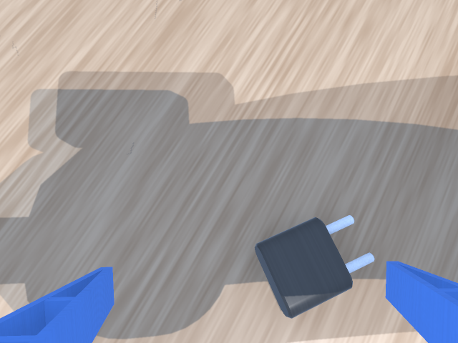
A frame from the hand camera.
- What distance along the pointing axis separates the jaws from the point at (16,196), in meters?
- Roughly 0.052 meters ahead of the tips.
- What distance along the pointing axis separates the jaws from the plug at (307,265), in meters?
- Roughly 0.034 meters ahead of the tips.
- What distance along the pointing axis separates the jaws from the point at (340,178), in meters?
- Roughly 0.066 meters ahead of the tips.
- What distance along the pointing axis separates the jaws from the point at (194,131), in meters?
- Roughly 0.070 meters ahead of the tips.
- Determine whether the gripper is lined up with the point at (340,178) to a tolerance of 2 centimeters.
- no
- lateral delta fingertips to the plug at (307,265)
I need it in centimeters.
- Best guess: 2.7 centimeters to the right.
